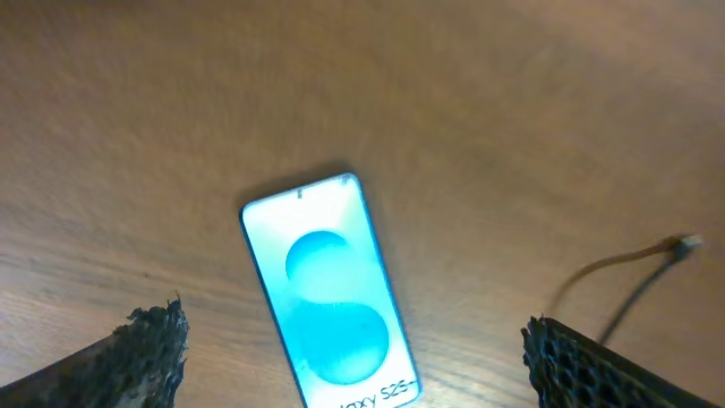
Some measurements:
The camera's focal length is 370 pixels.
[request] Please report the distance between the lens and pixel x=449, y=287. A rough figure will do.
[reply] 25 cm.
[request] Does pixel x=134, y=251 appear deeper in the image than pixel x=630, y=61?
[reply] No.
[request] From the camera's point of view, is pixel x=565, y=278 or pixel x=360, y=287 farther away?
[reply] Pixel x=565, y=278.
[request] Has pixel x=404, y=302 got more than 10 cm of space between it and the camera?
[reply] Yes.
